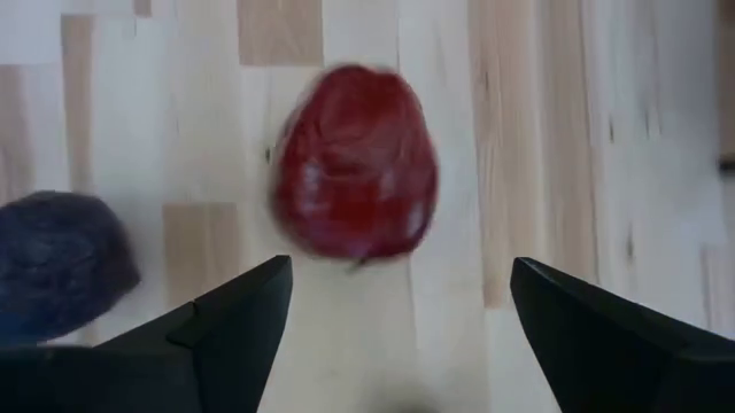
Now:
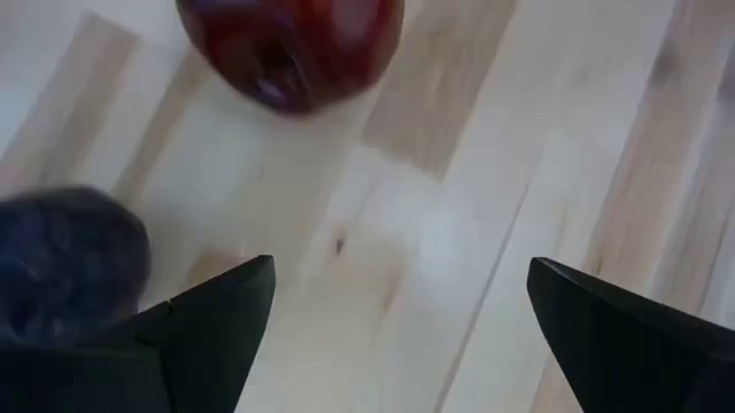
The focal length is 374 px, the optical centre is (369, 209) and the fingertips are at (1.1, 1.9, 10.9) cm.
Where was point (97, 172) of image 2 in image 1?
[48, 179]
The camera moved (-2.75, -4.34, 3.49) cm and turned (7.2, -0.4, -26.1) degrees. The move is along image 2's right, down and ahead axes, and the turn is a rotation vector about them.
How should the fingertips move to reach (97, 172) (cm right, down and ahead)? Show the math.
Same point in image 1: (48, 179)
Lens distortion: small
With the camera's turn undone = (48, 179) rotated by (-7.2, 0.4, 26.1) degrees = (95, 91)
Disparity in y = 91 - 172 = -81 px
Pixels from centre = 91 - 209 = -118 px
Depth = (focal length · move down - pixels from centre · move ahead) / disparity = (374 · (-4.34) - (-118) · 3.49) / (-81) = (-1623.16 - (-411.82)) / (-81) = -1211.34 / (-81) = 15.0 cm
Right of the camera ≈ -11.1 cm
Down from the camera ≈ -1.5 cm
From the fingertips = (right, down, depth) - fingertips = (-11.1, -1.5, 15.0) - (1.1, 1.9, 10.9) = (-12.2, -3.4, 4.1) cm
Would closing now pinch that exact spot? no
